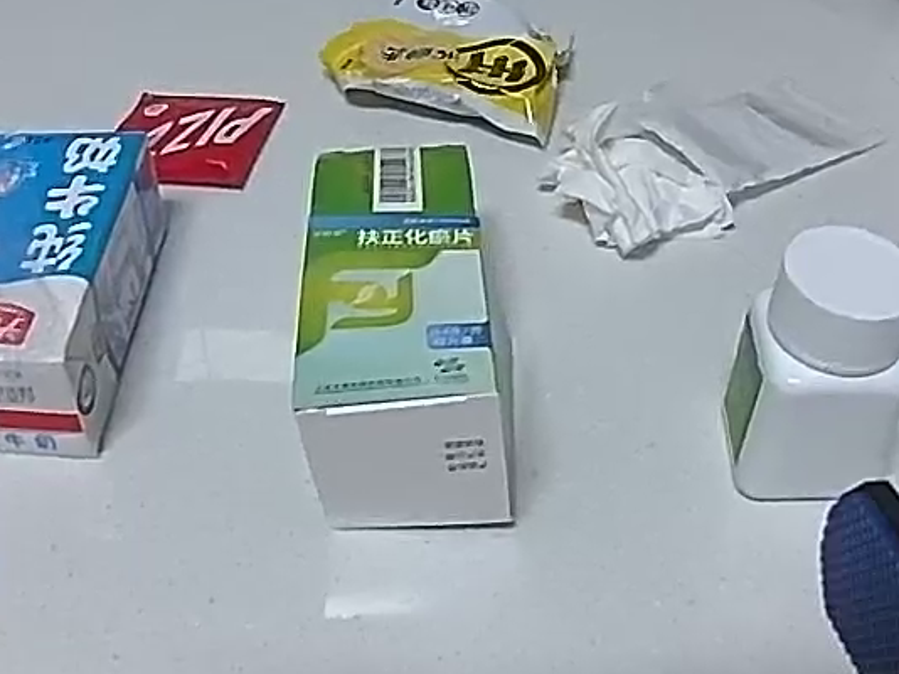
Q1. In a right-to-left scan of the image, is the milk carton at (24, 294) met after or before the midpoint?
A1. After.

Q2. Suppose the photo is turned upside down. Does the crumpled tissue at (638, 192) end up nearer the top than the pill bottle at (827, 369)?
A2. No.

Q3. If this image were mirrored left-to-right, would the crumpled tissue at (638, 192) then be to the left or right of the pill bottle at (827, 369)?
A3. Right.

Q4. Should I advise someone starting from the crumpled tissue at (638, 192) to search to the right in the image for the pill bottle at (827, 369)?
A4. Yes.

